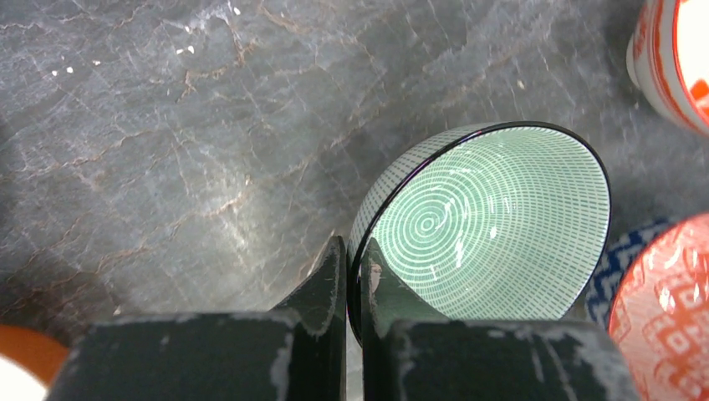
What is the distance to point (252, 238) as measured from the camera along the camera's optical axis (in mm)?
206

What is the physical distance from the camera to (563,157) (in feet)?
0.459

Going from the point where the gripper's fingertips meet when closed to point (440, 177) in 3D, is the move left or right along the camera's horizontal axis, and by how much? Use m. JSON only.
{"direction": "right", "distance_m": 0.038}

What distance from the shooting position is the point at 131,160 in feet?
0.631

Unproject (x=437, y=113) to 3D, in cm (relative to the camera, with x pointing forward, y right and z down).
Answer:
(21.0, 4.5, -5.1)

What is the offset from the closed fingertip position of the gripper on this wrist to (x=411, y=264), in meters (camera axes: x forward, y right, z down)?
(0.027, 0.027, 0.012)

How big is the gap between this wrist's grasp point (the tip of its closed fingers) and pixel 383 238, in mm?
19

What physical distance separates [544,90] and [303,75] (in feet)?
0.470

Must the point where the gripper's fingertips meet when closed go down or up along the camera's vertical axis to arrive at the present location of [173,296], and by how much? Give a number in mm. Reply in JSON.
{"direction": "down", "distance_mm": 36}

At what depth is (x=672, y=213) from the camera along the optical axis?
0.239 meters

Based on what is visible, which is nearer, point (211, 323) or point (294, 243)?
point (211, 323)

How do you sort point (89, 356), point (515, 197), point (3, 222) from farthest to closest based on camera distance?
1. point (3, 222)
2. point (515, 197)
3. point (89, 356)

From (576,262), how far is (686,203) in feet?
0.496

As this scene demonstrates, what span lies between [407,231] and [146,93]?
15.3 cm

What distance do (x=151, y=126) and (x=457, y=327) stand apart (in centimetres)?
20.5

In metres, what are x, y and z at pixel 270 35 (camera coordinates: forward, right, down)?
(0.192, -0.048, -0.089)

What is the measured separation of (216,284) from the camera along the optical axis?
0.682ft

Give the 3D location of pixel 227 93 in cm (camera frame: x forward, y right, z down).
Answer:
(19.4, -7.1, -5.8)

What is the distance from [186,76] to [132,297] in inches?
4.99

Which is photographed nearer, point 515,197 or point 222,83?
point 515,197

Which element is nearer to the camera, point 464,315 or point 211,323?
point 211,323

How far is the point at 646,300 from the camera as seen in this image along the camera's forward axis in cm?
17.6

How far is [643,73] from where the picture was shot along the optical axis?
0.185 m

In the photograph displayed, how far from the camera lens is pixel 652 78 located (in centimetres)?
17.9

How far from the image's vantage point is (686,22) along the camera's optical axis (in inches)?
8.10

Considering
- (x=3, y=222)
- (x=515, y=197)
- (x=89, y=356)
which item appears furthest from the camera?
(x=3, y=222)

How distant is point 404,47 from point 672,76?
0.128 meters
